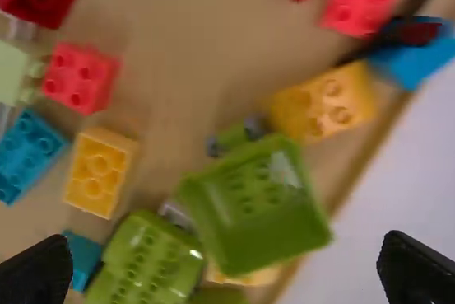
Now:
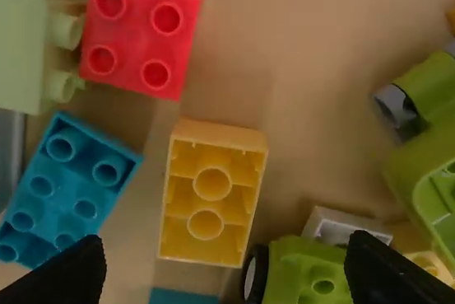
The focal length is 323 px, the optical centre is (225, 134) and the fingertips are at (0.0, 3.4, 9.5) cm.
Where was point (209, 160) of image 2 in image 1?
[99, 151]
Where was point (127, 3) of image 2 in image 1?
[69, 62]
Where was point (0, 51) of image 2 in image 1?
[1, 73]
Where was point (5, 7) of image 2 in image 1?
[8, 54]
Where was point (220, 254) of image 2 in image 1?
[97, 208]
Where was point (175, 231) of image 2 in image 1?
[76, 189]
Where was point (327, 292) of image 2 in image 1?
[150, 245]
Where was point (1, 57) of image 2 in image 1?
[1, 76]
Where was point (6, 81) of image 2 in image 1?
[1, 88]
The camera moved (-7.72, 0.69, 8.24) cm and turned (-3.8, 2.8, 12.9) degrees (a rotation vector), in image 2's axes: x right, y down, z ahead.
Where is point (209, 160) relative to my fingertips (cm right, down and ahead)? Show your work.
Same point in image 1: (99, 151)
Lens distortion: small
Without the rotation = (99, 151) rotated by (3.8, -2.8, -12.9) degrees = (86, 160)
Parallax in x = 86 - 209 = -123 px
Pixels from centre = 86 - 225 = -139 px
Depth = (focal length × move right - pixels from centre × move ahead) / parallax = (323 × (-7.72) - (-139) × 8.24) / (-123) = (-2493.56 - (-1145.36)) / (-123) = -1348.2 / (-123) = 11.0 cm
Right of the camera = (x - centre x) × depth / focal length = (209 - 225) × 11.0 / 323 = -0.5 cm
Down from the camera = (y - centre y) × depth / focal length = (160 - 134) × 11.0 / 323 = 0.9 cm
Offset = (right, down, depth) - fingertips = (-0.5, 0.9, 11.0) - (0.0, 3.4, 9.5) = (-0.5, -2.5, 1.5) cm
Between the fingers? no
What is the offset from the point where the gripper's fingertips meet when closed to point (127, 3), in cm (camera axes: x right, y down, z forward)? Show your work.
Same point in image 1: (69, 62)
Lens distortion: small
Without the rotation = (69, 62) rotated by (3.8, -2.8, -12.9) degrees = (32, 77)
Parallax in x = 32 - 127 = -95 px
Pixels from centre = 32 - 225 = -193 px
Depth = (focal length × move right - pixels from centre × move ahead) / parallax = (323 × (-7.72) - (-193) × 8.24) / (-95) = (-2493.56 - (-1590.32)) / (-95) = -903.24 / (-95) = 9.5 cm
Right of the camera = (x - centre x) × depth / focal length = (127 - 225) × 9.5 / 323 = -2.9 cm
Down from the camera = (y - centre y) × depth / focal length = (3 - 134) × 9.5 / 323 = -3.9 cm
Offset = (right, down, depth) - fingertips = (-2.9, -3.9, 9.5) - (0.0, 3.4, 9.5) = (-2.9, -7.3, 0.0) cm
Between the fingers? no
